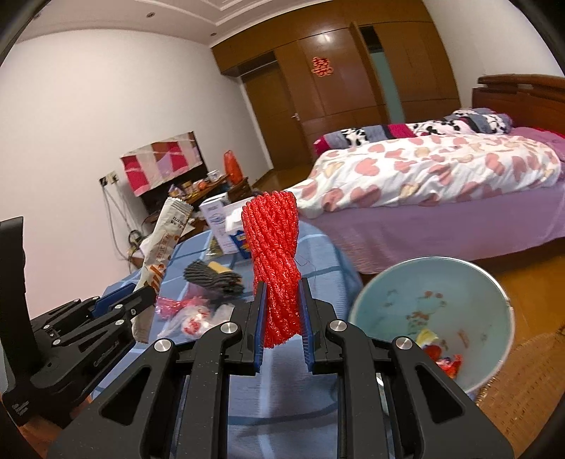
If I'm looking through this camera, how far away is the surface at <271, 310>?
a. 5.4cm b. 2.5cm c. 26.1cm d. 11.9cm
d
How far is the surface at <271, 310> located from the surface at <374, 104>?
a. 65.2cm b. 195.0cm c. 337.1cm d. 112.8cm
c
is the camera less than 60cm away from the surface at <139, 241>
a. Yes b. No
b
